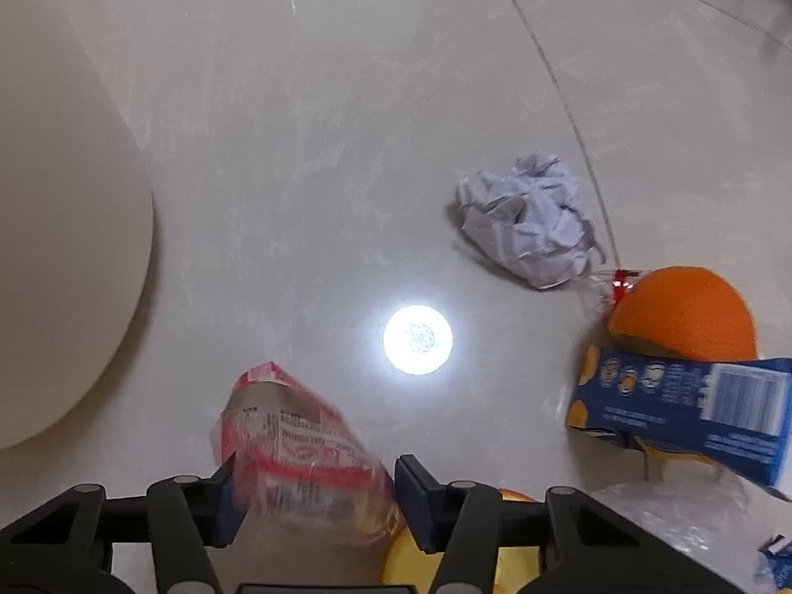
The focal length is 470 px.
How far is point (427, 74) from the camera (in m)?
0.232
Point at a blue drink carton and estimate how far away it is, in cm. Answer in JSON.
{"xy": [690, 402], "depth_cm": 12.4}
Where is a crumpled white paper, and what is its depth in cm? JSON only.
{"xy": [525, 220], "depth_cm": 18.2}
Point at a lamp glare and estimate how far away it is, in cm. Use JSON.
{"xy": [417, 339], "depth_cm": 20.9}
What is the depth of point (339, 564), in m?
0.192
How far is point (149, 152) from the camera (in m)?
0.233
